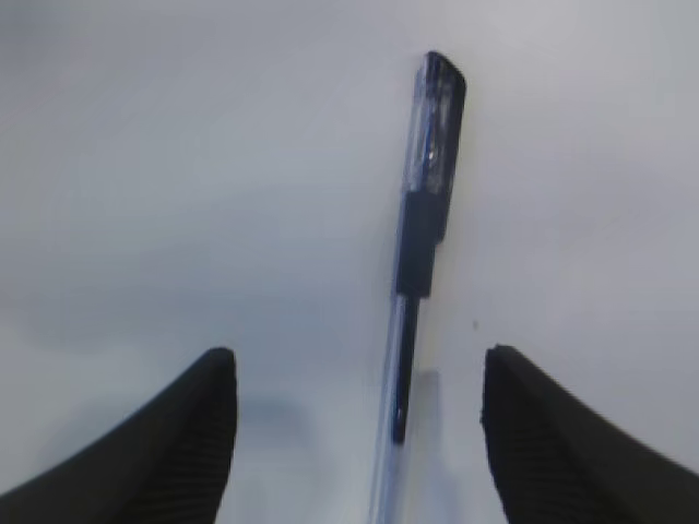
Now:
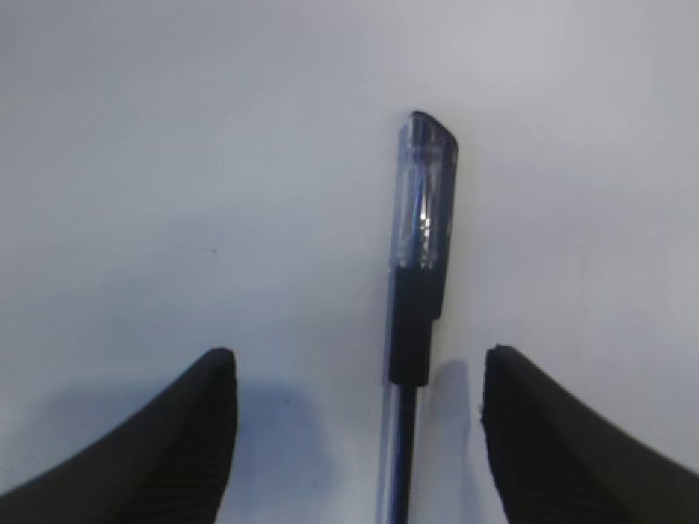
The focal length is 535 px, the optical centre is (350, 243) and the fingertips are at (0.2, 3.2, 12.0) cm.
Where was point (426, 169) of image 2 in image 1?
[437, 104]
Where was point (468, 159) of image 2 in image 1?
[475, 104]
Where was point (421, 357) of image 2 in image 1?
[426, 274]
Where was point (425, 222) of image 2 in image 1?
[433, 151]
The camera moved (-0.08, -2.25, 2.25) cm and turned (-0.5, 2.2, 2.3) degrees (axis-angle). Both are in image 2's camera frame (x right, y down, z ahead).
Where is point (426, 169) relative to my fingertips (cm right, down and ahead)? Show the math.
Match in image 1: (437, 104)
Lens distortion: small
Without the rotation = (437, 104) rotated by (0.5, -2.2, -2.3) degrees = (411, 97)
Parallax in y = 97 - 169 = -72 px
Pixels from centre = 97 - 243 = -146 px
Depth = (focal length * move down - pixels from centre * move ahead) / parallax = (535 * (-2.25) - (-146) * 2.25) / (-72) = (-1203.75 - (-328.5)) / (-72) = -875.25 / (-72) = 12.2 cm
Right of the camera = (x - centre x) * depth / focal length = (426 - 350) * 12.2 / 535 = 1.7 cm
Down from the camera = (y - centre y) * depth / focal length = (169 - 243) * 12.2 / 535 = -1.7 cm
Offset = (right, down, depth) - fingertips = (1.7, -1.7, 12.2) - (0.2, 3.2, 12.0) = (1.5, -4.9, 0.2) cm
Between the fingers? no
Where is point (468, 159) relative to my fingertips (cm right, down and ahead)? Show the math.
Match in image 1: (475, 104)
Lens distortion: small
Without the rotation = (475, 104) rotated by (0.5, -2.2, -2.3) degrees = (448, 96)
Parallax in y = 96 - 159 = -63 px
Pixels from centre = 96 - 243 = -147 px
Depth = (focal length * move down - pixels from centre * move ahead) / parallax = (535 * (-2.25) - (-147) * 2.25) / (-63) = (-1203.75 - (-330.75)) / (-63) = -873 / (-63) = 13.9 cm
Right of the camera = (x - centre x) * depth / focal length = (468 - 350) * 13.9 / 535 = 3.1 cm
Down from the camera = (y - centre y) * depth / focal length = (159 - 243) * 13.9 / 535 = -2.2 cm
Offset = (right, down, depth) - fingertips = (3.1, -2.2, 13.9) - (0.2, 3.2, 12.0) = (2.9, -5.4, 1.9) cm
Between the fingers? no
